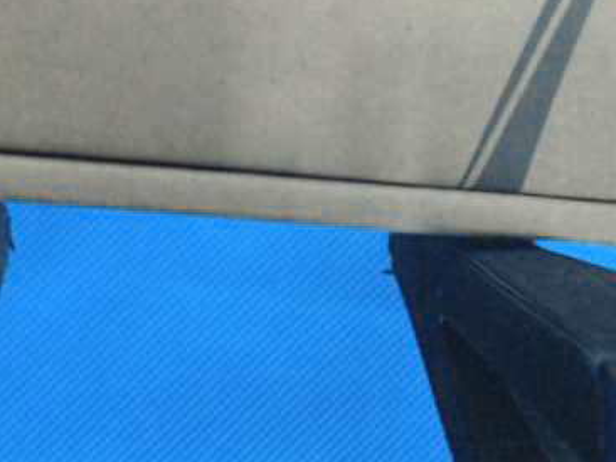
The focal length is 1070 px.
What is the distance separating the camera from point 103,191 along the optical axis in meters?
0.124

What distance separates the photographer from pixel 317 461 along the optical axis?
0.210 metres

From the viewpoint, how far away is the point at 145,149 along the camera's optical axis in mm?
126

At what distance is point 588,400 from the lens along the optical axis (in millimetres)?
98

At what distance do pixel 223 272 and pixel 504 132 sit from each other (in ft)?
0.285

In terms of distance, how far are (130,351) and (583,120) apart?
10.7 cm

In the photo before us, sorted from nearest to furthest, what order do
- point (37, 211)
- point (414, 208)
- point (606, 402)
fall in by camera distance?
1. point (606, 402)
2. point (414, 208)
3. point (37, 211)

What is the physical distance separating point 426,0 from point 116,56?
37mm

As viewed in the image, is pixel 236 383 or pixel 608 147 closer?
pixel 608 147

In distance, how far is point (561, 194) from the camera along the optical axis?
13.1cm

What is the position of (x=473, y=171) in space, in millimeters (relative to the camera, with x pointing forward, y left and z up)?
(130, -20, 7)

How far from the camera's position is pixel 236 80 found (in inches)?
4.97

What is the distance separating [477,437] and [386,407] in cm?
7.7

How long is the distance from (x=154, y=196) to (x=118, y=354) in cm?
8.6

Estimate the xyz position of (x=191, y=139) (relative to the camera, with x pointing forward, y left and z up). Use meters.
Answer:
(0.127, 0.014, 0.011)

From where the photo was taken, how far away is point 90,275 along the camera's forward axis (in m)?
0.202

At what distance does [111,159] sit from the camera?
0.127m

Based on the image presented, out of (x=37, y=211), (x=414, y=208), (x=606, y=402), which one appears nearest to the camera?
(x=606, y=402)

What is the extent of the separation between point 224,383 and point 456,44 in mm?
101

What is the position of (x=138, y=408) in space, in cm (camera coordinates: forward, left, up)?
(20.7, 3.3, -3.4)

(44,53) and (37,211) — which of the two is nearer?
(44,53)

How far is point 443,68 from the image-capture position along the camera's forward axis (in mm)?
128

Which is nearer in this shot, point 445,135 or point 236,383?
point 445,135
